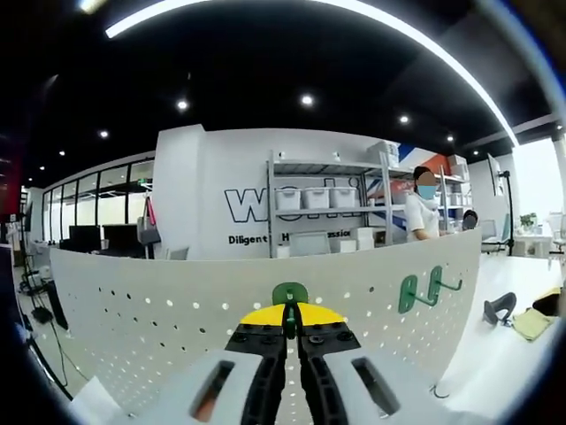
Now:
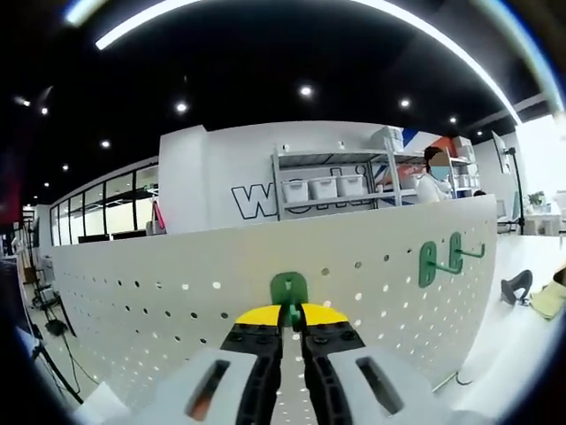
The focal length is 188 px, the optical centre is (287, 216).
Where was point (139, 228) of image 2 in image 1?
[130, 222]
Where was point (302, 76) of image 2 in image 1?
[303, 85]
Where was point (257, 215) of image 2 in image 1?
[248, 220]
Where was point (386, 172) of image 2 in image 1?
[379, 186]
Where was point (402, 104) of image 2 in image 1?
[401, 120]
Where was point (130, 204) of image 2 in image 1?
[123, 196]
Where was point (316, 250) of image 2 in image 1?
[313, 282]
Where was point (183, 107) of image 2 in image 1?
[184, 105]
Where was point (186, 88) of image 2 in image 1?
[188, 86]
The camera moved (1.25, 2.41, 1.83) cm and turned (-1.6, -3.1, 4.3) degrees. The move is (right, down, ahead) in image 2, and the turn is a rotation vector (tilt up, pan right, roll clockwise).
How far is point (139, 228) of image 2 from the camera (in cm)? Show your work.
Match in image 1: (130, 222)
Lens distortion: too large to triangulate
Depth ≈ 272.6 cm
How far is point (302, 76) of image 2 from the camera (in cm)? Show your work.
Match in image 1: (303, 85)
Lens distortion: too large to triangulate
Depth ≈ 200.5 cm
